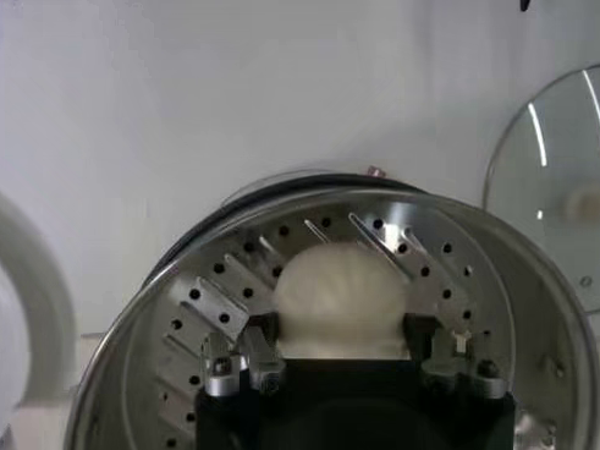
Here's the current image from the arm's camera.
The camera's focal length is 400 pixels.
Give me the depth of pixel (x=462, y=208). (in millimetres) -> approx. 195 millimetres
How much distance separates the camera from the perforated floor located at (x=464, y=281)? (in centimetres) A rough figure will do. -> approx. 28 centimetres
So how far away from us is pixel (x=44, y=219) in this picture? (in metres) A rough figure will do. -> approx. 0.37 metres
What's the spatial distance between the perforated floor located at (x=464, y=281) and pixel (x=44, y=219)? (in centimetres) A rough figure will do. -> approx. 36 centimetres
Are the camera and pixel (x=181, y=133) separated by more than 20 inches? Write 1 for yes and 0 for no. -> 0
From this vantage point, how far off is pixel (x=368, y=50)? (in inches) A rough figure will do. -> approx. 15 inches
